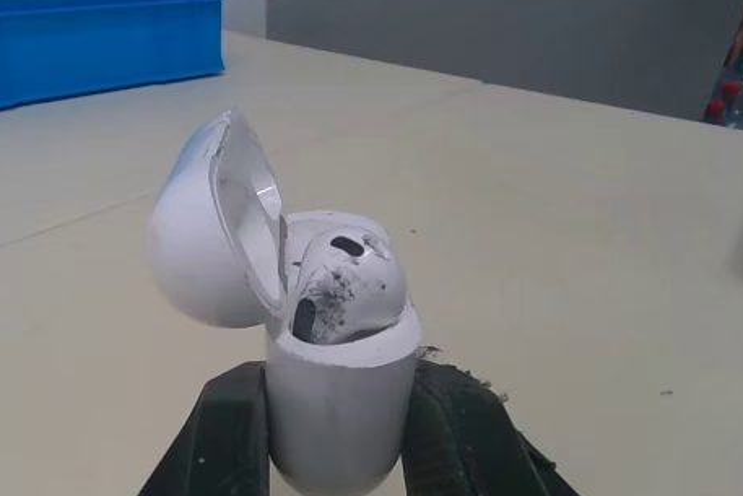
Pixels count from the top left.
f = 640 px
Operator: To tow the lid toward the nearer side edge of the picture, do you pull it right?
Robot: No
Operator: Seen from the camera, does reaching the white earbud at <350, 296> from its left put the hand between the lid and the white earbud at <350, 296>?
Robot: Yes
